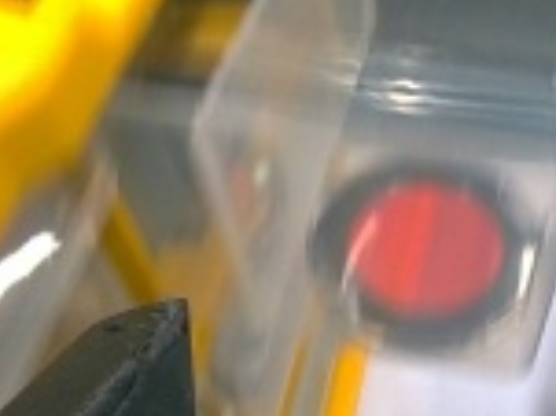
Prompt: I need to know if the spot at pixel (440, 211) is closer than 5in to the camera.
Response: no

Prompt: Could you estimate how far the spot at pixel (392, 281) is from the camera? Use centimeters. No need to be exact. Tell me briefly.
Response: In camera coordinates, the spot at pixel (392, 281) has a depth of 19cm.

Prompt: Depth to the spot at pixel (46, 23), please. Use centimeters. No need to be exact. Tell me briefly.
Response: The spot at pixel (46, 23) lies at roughly 14cm from the camera.

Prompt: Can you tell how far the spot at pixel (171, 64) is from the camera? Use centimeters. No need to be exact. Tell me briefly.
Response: Looking through the camera, the spot at pixel (171, 64) is about 18cm away.

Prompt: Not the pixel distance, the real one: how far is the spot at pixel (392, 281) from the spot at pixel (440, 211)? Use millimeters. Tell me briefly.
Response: The 3D distance between the spot at pixel (392, 281) and the spot at pixel (440, 211) comes to 21mm.

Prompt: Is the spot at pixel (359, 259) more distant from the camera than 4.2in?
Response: yes

